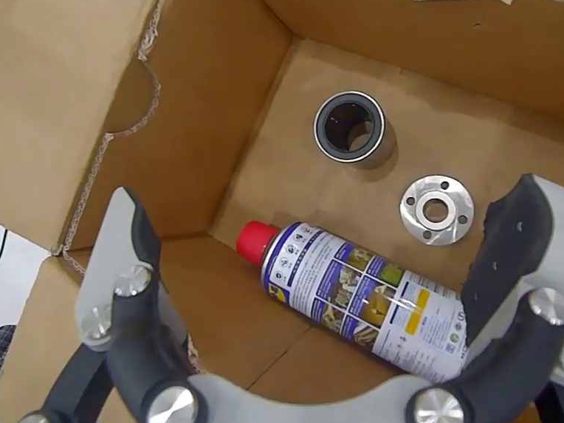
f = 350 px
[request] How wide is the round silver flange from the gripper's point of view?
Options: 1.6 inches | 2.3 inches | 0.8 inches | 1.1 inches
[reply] 2.3 inches
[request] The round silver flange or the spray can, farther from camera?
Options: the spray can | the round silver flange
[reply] the round silver flange
